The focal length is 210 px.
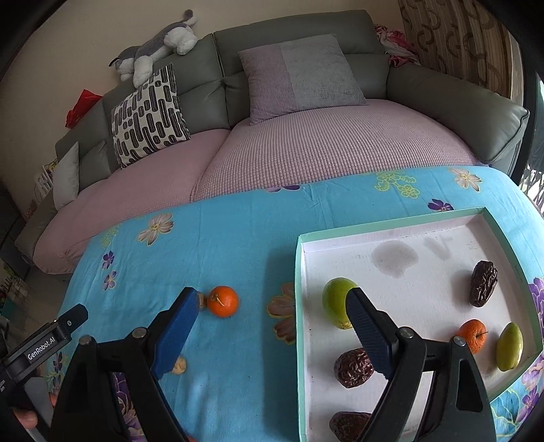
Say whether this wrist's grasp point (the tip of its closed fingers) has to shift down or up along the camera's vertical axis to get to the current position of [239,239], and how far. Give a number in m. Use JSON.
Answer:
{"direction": "up", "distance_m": 0.028}

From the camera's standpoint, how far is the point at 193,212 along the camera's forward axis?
35.8cm

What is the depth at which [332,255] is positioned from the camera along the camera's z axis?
236mm

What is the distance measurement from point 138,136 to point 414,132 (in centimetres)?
95.1

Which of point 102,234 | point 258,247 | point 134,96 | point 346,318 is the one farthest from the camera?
point 134,96

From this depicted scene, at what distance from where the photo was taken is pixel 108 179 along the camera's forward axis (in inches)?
30.17

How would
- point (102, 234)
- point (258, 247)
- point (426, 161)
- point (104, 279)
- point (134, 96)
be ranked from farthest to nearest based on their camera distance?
point (134, 96)
point (102, 234)
point (426, 161)
point (104, 279)
point (258, 247)

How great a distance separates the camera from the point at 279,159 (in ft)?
1.374

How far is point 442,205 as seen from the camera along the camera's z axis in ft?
0.773

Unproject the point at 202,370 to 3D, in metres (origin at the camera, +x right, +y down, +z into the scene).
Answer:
(-0.072, 0.145, 0.178)

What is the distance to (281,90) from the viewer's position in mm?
559

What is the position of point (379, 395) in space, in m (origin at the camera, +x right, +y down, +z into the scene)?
(0.096, 0.142, 0.122)

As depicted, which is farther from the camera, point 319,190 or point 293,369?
point 319,190

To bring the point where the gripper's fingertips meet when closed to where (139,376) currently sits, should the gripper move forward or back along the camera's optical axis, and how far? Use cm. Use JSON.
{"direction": "back", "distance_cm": 8.3}

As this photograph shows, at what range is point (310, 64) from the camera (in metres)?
0.520

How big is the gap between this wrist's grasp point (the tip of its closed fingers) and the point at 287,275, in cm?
11.1

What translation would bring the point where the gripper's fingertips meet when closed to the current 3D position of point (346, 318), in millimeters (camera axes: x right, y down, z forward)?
(63, 35, 28)

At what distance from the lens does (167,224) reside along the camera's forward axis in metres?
0.356

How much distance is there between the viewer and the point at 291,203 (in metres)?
0.314

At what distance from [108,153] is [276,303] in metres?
1.296

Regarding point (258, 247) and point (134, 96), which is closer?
point (258, 247)

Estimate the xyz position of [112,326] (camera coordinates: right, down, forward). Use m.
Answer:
(-0.247, 0.144, 0.231)

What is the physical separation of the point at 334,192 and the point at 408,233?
132 mm

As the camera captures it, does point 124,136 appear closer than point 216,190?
No

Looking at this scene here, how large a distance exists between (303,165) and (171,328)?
1.243 feet

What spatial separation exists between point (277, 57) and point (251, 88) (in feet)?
0.517

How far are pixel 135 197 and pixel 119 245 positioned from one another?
0.713ft
